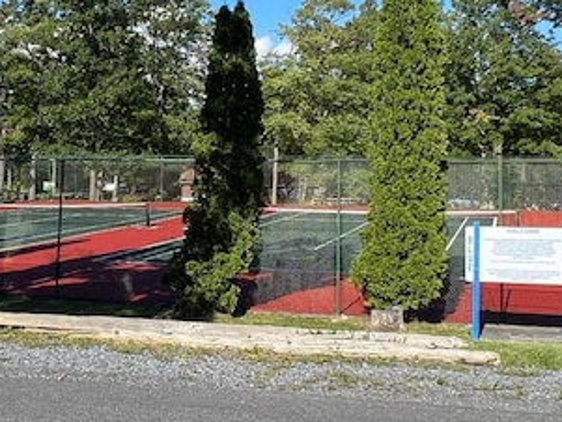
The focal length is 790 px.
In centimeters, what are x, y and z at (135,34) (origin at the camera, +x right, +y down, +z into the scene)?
(-1051, -1274, 5561)

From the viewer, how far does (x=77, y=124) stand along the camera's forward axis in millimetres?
49413

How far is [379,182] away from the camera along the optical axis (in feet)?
36.8

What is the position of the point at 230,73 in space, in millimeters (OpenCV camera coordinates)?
(-758, -2051, 11662)

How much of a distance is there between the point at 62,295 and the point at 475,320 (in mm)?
7126

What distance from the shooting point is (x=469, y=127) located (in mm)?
40817

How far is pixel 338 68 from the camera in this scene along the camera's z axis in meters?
52.4

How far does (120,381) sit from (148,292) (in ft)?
25.9

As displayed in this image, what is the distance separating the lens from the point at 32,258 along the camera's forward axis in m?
18.3

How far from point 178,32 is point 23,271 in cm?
4338

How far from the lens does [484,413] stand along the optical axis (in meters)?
5.79

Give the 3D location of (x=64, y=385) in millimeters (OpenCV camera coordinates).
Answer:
(-1727, 1388, 6209)

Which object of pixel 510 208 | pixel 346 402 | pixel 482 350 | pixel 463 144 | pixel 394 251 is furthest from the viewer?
pixel 463 144

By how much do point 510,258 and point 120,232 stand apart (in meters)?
17.4

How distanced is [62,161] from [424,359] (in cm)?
890

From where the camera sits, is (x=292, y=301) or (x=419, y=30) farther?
(x=292, y=301)

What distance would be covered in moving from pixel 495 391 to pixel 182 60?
173 ft

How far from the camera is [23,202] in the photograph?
1844 cm

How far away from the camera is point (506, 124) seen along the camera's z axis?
135 ft

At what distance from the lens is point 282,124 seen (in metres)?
46.7

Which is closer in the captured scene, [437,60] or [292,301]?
[437,60]

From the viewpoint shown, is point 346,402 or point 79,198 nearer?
point 346,402

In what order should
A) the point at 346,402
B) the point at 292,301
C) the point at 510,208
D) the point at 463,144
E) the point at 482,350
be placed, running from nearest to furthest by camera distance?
the point at 346,402 < the point at 482,350 < the point at 292,301 < the point at 510,208 < the point at 463,144
